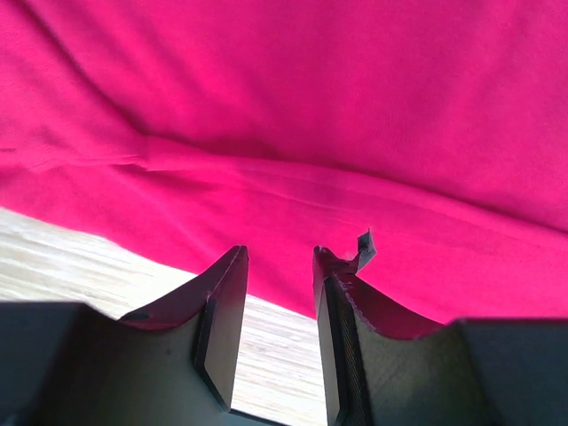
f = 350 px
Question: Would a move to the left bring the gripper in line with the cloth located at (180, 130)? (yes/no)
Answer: Yes.

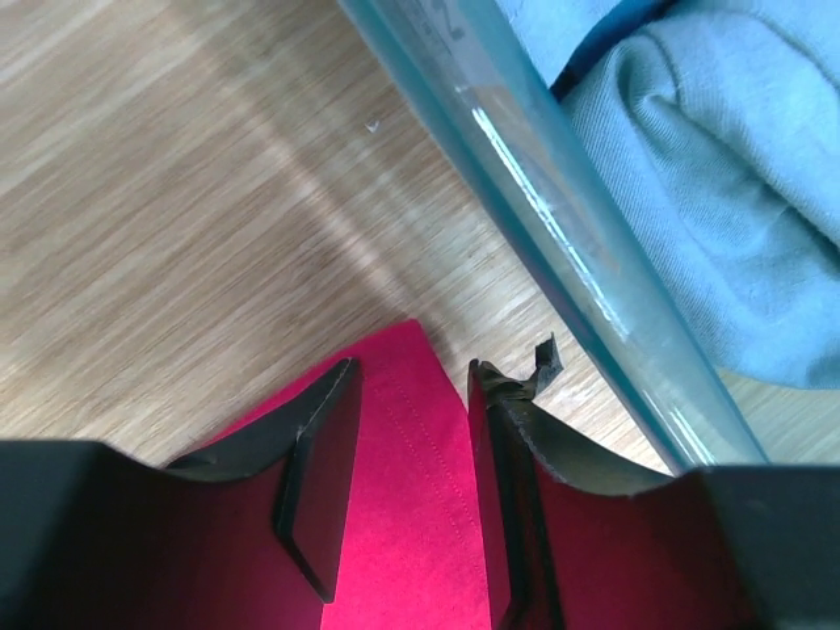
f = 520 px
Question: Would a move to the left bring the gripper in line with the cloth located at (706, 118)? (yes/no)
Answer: No.

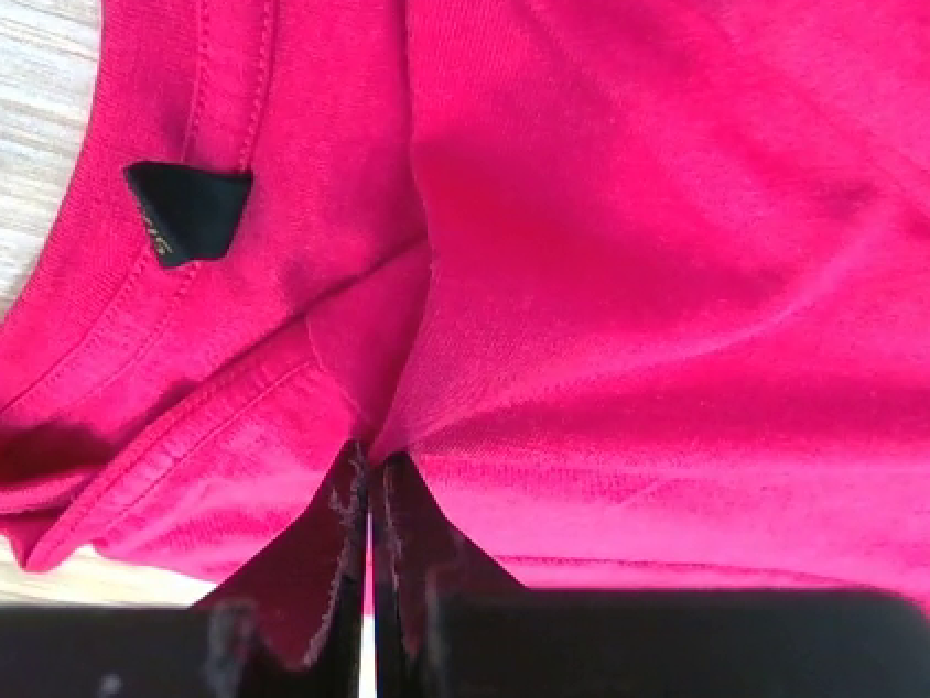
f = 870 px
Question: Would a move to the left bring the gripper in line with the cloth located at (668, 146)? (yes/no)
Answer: No.

